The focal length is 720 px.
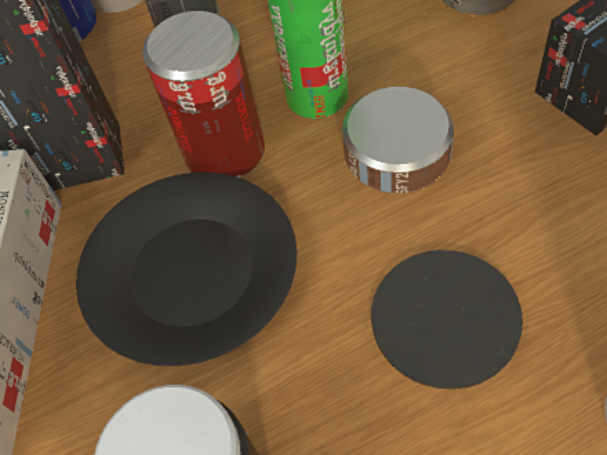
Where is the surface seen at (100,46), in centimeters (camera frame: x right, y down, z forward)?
(-18.7, -16.7, 67.4)

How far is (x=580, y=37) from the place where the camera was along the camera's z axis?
1.681 feet

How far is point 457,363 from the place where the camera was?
47.0 cm

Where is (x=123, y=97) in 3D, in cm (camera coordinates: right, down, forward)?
(-15.6, -11.4, 63.6)

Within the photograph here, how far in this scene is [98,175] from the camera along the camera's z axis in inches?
22.98

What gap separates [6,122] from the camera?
1.696 ft

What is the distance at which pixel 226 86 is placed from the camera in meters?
0.491

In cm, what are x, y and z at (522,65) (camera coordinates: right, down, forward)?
(18.8, -13.9, 60.9)

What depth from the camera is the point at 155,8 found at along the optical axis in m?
0.548

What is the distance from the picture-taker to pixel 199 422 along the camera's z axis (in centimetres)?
35.4

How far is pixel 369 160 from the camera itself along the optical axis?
0.529 m

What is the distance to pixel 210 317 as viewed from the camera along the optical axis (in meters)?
0.508
